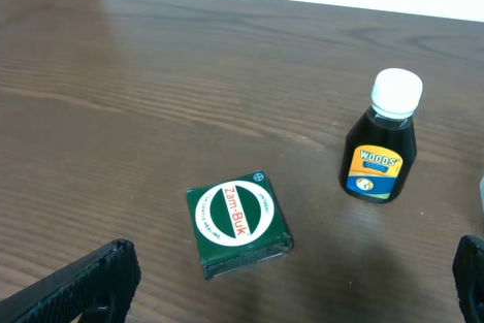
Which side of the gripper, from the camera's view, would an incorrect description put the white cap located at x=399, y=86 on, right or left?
Left.

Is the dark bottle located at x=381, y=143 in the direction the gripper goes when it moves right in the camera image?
Yes.

